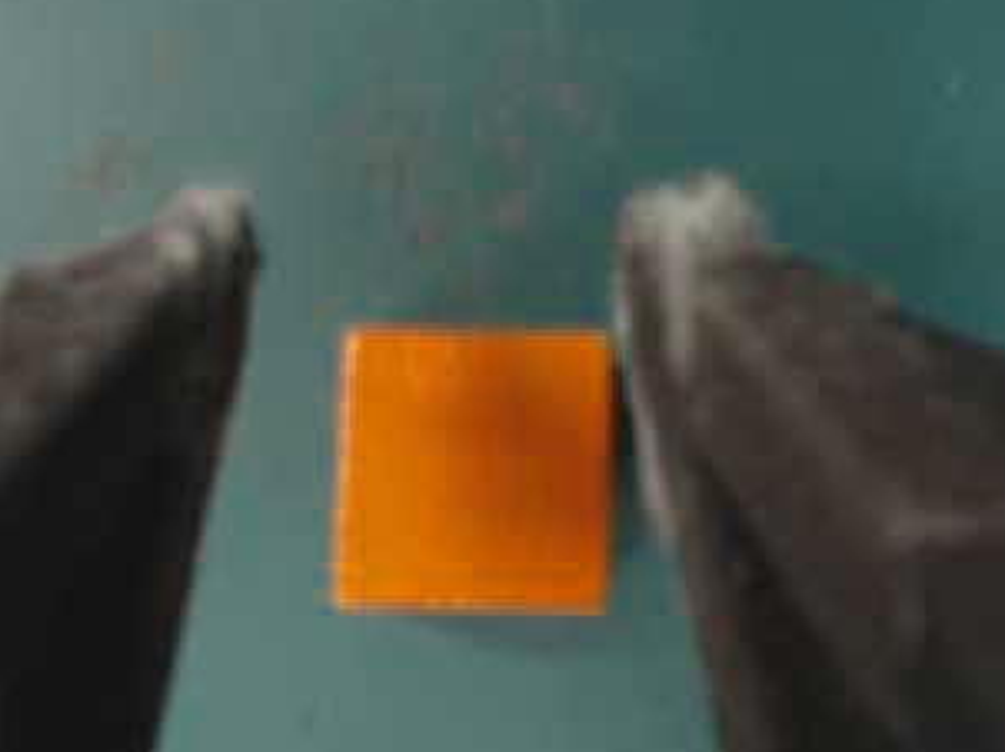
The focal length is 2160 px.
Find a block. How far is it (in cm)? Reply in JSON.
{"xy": [474, 474], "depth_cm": 19.3}
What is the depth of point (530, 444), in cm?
19.4
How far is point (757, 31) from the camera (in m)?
0.223
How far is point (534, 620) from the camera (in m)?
0.213
